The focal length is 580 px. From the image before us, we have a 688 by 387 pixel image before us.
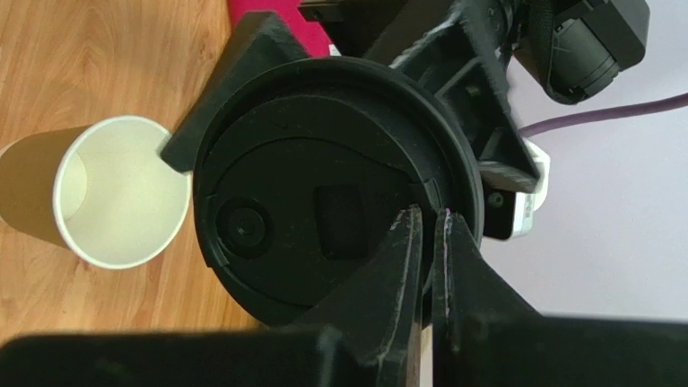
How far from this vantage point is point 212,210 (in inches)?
6.69

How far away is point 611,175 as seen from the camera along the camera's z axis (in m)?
0.713

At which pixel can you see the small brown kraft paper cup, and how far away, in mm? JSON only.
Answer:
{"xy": [100, 189], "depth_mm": 417}

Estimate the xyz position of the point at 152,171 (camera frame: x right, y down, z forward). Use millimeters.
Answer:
(-123, -15, 397)

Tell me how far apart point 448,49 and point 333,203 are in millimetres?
75

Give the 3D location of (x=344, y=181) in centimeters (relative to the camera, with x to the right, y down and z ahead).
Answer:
(0.1, -0.3, 15.5)

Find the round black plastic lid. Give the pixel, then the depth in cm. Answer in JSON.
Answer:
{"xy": [317, 197], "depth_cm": 15.8}

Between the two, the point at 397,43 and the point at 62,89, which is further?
the point at 62,89

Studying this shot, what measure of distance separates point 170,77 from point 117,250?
0.569 feet

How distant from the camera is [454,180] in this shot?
158mm

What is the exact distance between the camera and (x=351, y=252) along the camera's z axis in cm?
15.8

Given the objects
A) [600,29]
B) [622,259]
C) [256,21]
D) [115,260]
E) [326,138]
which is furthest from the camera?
[622,259]

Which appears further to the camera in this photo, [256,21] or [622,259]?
[622,259]

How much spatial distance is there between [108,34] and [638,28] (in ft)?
1.185

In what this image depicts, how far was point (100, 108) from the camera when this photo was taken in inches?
17.30

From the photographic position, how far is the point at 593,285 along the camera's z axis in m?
0.708

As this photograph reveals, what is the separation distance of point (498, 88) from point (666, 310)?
59.5cm

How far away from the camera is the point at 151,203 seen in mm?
396

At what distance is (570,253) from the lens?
2.386ft
